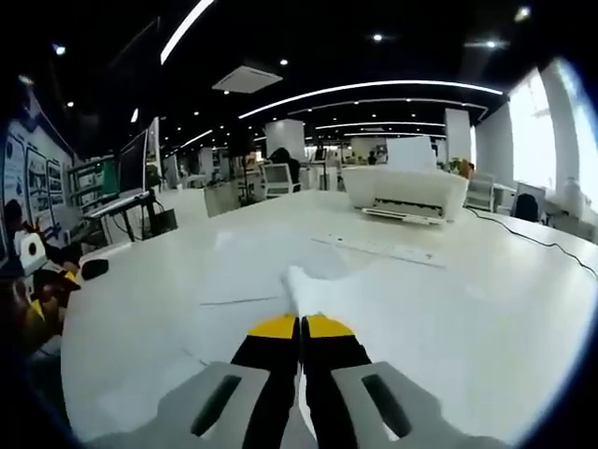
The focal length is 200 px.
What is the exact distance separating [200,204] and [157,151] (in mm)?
1764

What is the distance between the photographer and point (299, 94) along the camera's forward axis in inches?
146.86

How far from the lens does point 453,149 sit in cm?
358.5

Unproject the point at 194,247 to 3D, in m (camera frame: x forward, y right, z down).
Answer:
(0.435, -0.257, 0.049)

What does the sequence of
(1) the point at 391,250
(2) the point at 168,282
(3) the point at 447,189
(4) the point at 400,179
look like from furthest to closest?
(4) the point at 400,179 > (3) the point at 447,189 > (1) the point at 391,250 > (2) the point at 168,282

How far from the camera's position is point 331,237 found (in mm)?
452

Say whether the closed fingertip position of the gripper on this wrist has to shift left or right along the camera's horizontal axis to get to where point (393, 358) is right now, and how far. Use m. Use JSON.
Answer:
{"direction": "right", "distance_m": 0.081}

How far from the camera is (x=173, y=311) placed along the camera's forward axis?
219mm

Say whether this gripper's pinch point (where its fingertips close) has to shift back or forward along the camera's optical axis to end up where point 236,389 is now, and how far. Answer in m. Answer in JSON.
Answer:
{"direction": "back", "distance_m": 0.085}

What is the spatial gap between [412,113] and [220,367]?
21.481ft

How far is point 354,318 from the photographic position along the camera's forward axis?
0.209 metres

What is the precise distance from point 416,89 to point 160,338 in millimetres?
5449

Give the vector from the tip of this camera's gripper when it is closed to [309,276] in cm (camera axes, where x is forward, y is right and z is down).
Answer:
(17.7, 0.5, 2.2)

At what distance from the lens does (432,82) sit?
88.74 inches

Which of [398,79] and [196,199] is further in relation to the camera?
[398,79]

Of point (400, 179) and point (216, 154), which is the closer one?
point (400, 179)

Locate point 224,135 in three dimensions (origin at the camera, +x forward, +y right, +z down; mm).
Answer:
(4867, -2115, -2609)

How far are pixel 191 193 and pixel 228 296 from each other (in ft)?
6.541

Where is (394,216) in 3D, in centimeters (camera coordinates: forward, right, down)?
(52.4, 27.6, -3.1)

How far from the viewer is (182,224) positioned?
1.858 m

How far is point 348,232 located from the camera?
47.0 cm

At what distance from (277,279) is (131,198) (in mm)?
614

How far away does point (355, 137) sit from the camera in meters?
5.044

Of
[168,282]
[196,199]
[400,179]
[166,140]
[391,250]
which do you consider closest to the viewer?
[168,282]

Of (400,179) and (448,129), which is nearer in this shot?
(400,179)

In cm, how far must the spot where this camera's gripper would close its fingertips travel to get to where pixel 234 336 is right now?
12.5

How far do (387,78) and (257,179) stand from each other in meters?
3.648
